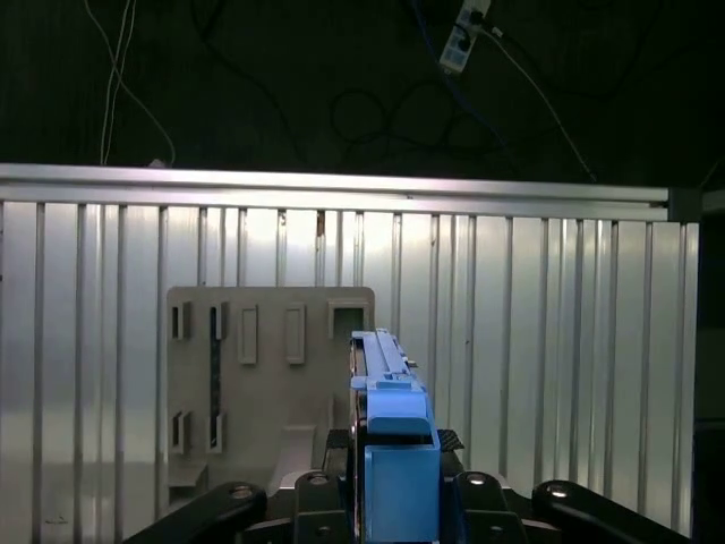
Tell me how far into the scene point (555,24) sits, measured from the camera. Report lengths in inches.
around 53.2 in
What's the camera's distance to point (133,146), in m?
around 1.275 m
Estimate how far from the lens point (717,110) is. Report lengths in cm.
around 141.3 cm
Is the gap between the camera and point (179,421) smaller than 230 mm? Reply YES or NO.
NO
